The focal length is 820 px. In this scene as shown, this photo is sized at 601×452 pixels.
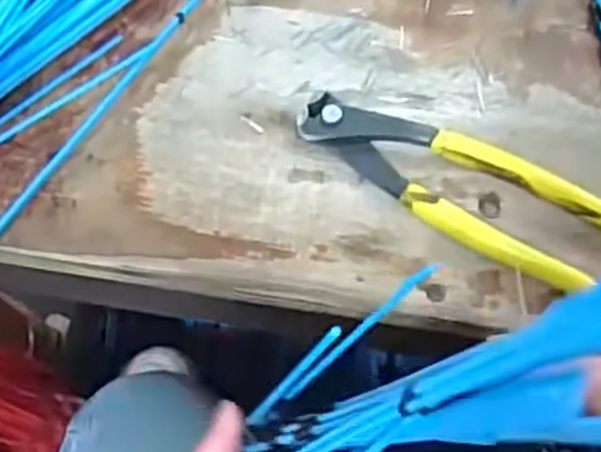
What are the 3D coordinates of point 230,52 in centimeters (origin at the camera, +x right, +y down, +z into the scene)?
(-3.6, -8.9, 41.7)

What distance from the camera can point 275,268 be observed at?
36.0 cm

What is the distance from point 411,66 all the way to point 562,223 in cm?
10.8

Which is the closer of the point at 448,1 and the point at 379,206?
the point at 379,206

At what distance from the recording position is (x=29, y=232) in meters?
0.369

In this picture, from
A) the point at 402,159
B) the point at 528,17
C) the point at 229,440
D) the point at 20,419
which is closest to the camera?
the point at 229,440

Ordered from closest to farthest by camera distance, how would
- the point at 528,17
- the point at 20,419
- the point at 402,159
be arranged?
1. the point at 402,159
2. the point at 528,17
3. the point at 20,419

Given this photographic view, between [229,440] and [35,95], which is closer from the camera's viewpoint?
[229,440]

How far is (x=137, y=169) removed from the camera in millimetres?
382

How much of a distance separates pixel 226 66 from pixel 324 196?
0.091 meters

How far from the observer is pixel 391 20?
42.5cm

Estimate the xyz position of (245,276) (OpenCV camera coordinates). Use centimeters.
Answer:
(-2.4, 2.2, 36.0)

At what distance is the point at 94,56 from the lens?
41.5 centimetres

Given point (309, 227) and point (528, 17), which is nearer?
point (309, 227)

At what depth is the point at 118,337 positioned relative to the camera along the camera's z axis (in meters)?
1.070

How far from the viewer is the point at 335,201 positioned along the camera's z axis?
375 millimetres

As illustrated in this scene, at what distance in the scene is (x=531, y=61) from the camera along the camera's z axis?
1.364 feet

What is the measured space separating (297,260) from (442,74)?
0.125 metres

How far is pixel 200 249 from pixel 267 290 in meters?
0.035

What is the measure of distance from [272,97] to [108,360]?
74.1cm

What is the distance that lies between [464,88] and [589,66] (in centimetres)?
6.6

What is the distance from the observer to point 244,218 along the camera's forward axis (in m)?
0.370

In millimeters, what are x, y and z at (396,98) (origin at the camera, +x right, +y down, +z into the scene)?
(47, -63, 405)
